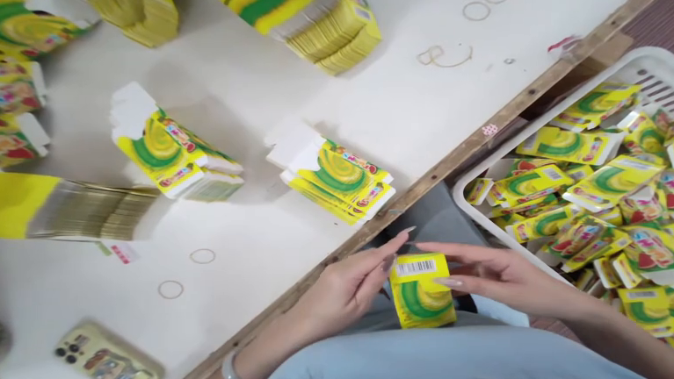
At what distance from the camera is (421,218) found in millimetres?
384

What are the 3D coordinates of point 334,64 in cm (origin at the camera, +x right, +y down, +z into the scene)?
(-0.1, -20.3, 37.2)

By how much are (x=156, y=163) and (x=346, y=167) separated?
21.4cm

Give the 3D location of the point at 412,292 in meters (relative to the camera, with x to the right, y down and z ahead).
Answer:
(0.069, 0.126, 0.240)

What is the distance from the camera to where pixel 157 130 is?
351 mm

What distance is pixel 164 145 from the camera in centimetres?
34.5

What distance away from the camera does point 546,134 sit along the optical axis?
1.390 ft

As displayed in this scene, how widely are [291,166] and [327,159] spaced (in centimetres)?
4.7

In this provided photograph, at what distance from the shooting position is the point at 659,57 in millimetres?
374

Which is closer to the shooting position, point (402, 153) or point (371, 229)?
point (371, 229)

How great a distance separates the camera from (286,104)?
40.1cm

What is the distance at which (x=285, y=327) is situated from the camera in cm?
24.5

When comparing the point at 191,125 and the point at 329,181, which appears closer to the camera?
the point at 329,181

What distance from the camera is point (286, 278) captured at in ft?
1.246

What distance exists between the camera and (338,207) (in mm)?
354

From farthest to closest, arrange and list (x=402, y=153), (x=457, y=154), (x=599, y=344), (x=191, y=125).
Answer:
(x=191, y=125), (x=402, y=153), (x=457, y=154), (x=599, y=344)

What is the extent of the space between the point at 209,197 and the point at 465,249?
0.303 m

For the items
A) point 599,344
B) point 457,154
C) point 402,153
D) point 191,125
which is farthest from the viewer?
point 191,125

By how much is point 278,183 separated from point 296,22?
0.806ft

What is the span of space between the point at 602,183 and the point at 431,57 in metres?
0.337

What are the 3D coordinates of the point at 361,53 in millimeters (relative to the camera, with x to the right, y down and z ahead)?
(33, -226, 380)

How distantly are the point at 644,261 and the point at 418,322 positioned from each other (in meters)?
0.413

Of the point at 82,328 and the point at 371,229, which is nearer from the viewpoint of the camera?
the point at 371,229
